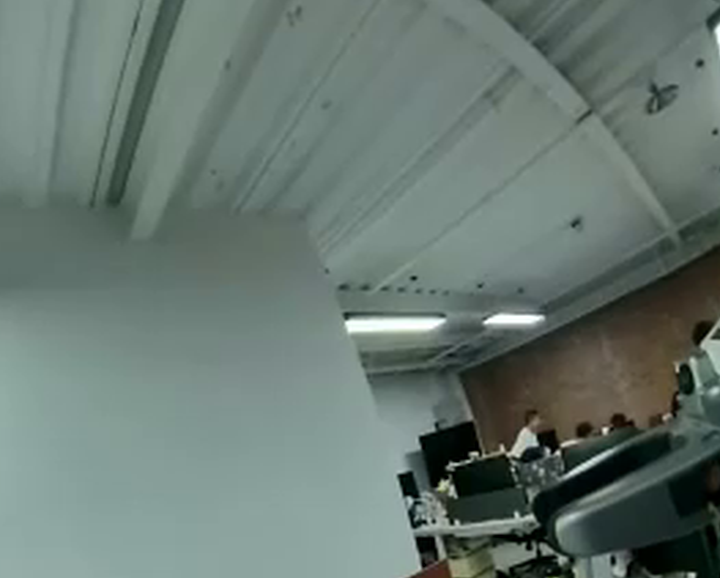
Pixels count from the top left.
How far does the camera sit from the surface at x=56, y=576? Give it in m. about 0.76 metres
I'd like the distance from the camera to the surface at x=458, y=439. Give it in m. about 6.39 metres
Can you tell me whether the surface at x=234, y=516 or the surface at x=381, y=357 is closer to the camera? the surface at x=234, y=516
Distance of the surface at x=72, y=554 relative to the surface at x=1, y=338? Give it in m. about 0.79 metres
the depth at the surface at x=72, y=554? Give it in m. about 0.83 metres
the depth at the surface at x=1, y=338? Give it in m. about 1.04 metres
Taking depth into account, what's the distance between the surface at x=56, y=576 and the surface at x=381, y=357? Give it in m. about 5.08 metres
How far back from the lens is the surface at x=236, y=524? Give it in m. about 1.26 metres
